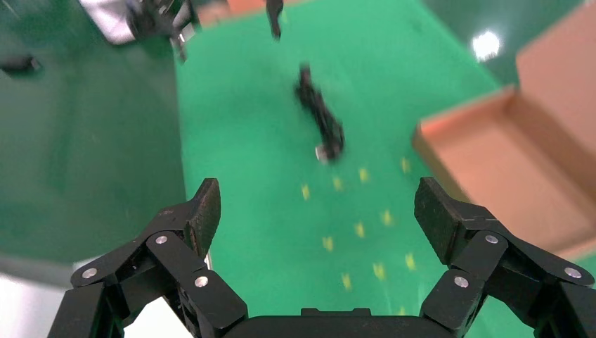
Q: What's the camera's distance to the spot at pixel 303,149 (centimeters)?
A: ~48.4 centimeters
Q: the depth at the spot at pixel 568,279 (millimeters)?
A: ~83 millimeters
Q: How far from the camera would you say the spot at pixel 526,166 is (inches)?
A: ~17.2 inches
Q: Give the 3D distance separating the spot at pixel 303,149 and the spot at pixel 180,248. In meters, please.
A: ~0.397 meters
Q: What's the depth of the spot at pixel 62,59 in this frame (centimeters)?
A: ~166.3 centimeters
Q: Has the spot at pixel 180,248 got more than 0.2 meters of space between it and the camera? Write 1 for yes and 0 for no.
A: 0
